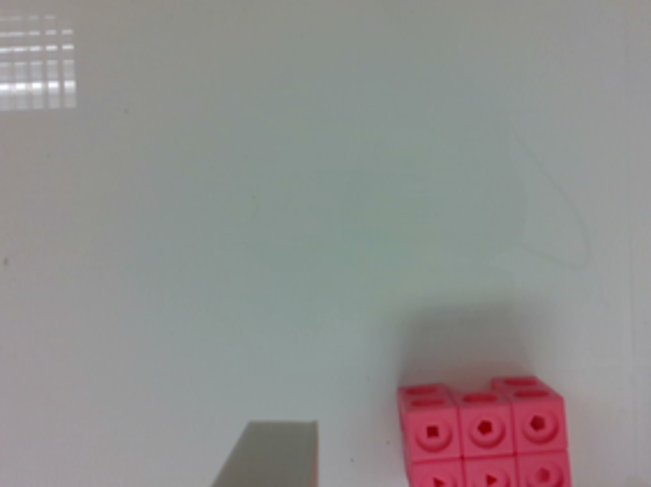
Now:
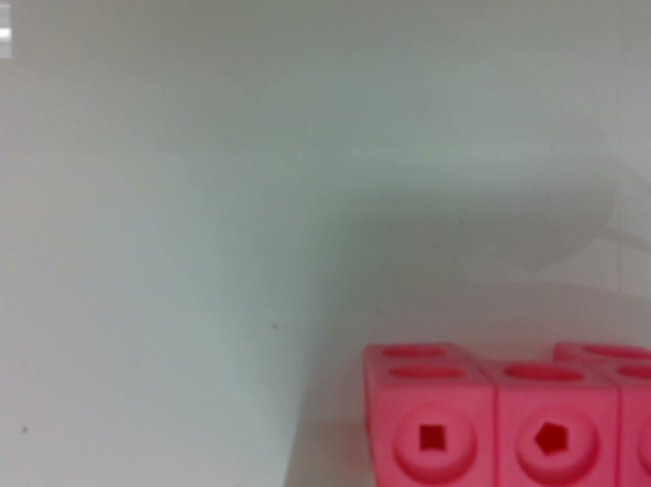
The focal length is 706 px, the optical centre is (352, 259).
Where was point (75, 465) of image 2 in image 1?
[139, 470]
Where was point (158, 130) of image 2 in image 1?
[207, 167]
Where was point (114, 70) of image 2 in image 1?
[167, 115]
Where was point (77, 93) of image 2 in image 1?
[135, 137]
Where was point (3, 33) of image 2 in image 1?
[68, 85]
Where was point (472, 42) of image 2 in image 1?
[488, 79]
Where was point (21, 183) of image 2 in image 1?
[88, 218]
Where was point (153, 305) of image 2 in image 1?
[206, 325]
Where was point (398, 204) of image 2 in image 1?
[424, 227]
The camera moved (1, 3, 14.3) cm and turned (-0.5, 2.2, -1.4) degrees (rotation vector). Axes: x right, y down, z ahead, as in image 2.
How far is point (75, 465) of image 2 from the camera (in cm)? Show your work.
Same point in image 1: (139, 470)
Lens distortion: small
Corrected for the turn = (139, 470) rotated by (0.5, -2.2, 1.4) degrees = (105, 460)
Shift in x = 105 - 75 = 30 px
Pixels from centre = 105 - 352 = -247 px
Depth = (focal length * move right - pixels from centre * move ahead) / shift = (706 * 1 - (-247) * 14.3) / 30 = (706 - (-3532.1)) / 30 = 4238.1 / 30 = 141.3 cm
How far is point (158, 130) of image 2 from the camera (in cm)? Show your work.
Same point in image 1: (207, 167)
Lens distortion: small
Corrected for the turn = (207, 167) rotated by (0.5, -2.2, 1.4) degrees = (181, 156)
Shift in y = 156 - 130 = 26 px
Pixels from centre = 156 - 259 = -103 px
Depth = (focal length * move down - pixels from centre * move ahead) / shift = (706 * 3 - (-103) * 14.3) / 26 = (2118 - (-1472.9)) / 26 = 3590.9 / 26 = 138.1 cm
